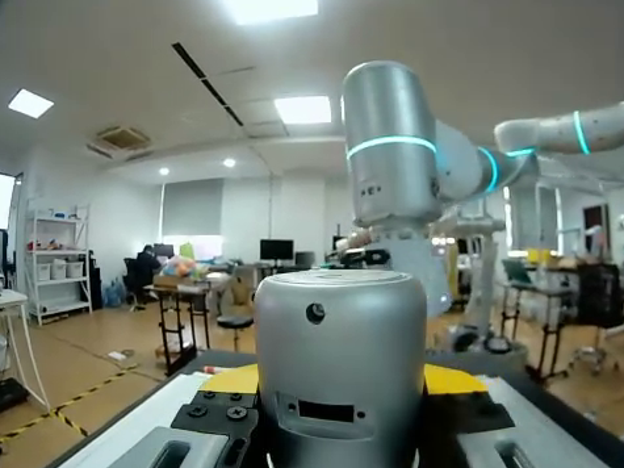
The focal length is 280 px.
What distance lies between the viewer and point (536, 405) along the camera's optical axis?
25.1cm

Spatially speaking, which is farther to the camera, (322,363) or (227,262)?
(227,262)

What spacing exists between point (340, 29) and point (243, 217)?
12.049ft

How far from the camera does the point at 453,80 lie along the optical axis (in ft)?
7.14

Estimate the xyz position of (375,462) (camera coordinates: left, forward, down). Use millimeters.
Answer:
(-16, 59, 65)

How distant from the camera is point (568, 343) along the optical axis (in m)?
1.79

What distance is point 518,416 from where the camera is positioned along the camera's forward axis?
0.24 metres

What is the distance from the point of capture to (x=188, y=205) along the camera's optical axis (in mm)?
4919

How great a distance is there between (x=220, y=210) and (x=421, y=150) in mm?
4980

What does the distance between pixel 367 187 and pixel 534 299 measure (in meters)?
3.90

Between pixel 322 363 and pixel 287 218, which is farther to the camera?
pixel 287 218

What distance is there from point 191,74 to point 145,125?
1360 millimetres

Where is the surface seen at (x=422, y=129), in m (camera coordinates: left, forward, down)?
(-0.112, 0.260, -0.111)

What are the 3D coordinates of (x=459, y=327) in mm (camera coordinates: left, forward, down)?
(-1196, 1966, 774)

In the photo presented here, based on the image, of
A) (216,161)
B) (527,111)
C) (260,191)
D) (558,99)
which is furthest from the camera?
(260,191)

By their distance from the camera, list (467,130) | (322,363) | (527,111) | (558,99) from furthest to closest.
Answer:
(467,130) > (527,111) > (558,99) > (322,363)

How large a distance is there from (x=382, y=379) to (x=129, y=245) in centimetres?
566.1

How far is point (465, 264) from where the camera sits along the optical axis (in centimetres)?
406.6

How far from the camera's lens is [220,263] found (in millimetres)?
4708

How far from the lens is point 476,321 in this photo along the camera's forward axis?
6.006 ft

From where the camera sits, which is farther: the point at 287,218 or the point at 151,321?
the point at 287,218

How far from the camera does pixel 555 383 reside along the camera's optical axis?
1225 millimetres

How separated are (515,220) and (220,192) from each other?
5.41 meters
